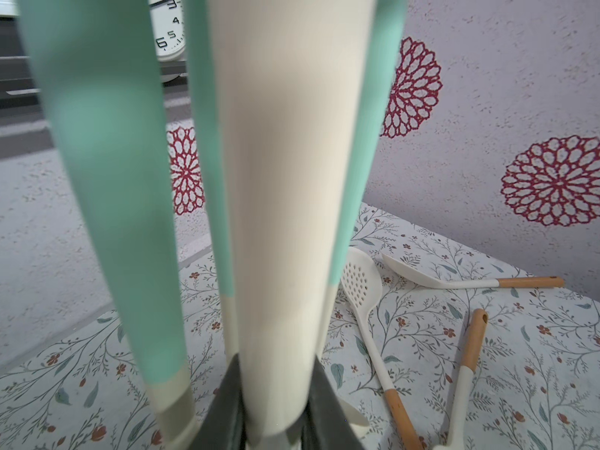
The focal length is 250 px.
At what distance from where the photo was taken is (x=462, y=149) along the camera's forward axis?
599 millimetres

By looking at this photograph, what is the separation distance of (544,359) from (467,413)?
17.7 cm

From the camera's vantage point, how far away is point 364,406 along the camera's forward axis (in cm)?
8.2

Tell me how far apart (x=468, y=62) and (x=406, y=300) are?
46.0 cm

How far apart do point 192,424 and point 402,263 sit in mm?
501

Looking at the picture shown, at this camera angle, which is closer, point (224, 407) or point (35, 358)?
point (224, 407)

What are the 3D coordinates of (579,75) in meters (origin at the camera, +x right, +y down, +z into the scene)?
(0.462, -0.233, 0.457)

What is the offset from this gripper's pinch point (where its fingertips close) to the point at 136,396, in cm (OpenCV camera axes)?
(-21.7, 17.1, 23.5)

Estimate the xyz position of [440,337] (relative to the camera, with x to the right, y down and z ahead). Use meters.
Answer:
(0.227, 0.172, 0.433)

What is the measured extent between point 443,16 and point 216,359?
0.728 m

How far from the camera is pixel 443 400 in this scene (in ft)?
1.184

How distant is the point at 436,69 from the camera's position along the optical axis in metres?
0.565

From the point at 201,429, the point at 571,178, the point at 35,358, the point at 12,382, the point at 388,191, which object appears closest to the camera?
the point at 201,429

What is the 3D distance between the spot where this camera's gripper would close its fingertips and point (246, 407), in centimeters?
3.7

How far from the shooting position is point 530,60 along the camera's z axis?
0.481m

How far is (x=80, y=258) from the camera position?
38.8 centimetres

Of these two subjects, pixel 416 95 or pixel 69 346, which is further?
pixel 416 95

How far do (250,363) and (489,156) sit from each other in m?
0.691

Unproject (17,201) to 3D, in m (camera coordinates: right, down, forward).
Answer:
(-0.376, -0.029, 0.303)

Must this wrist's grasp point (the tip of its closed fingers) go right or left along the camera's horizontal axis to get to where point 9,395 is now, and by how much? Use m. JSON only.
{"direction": "left", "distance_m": 0.392}

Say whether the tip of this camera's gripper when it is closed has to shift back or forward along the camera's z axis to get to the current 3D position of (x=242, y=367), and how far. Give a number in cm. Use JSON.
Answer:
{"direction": "back", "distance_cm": 4.7}

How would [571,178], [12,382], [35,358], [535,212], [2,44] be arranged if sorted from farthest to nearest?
1. [535,212]
2. [571,178]
3. [35,358]
4. [12,382]
5. [2,44]

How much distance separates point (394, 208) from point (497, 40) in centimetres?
39.2

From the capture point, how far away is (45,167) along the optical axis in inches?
12.33

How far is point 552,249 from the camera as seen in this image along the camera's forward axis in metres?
0.579

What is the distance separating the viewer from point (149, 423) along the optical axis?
0.308 metres

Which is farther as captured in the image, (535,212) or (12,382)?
(535,212)
